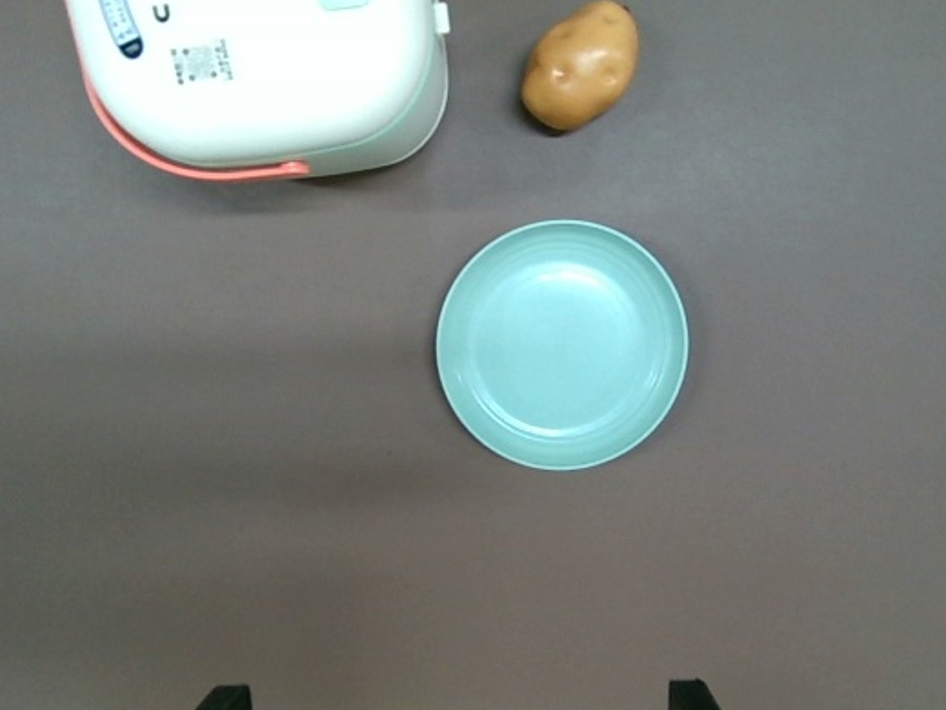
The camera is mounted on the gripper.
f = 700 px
Query: If a robot misplaced the rice cooker onto the potato's location, which direction in the image fixes it, right or left?
Result: left
Query: If a marble started at the rice cooker and rolled straight toward the right edge of the photo, would it cross the photo's centre line?
Result: yes
Query: Taking leftward in the camera view as positive, is the sideways position of the potato minus that of the gripper negative or positive?
Result: negative
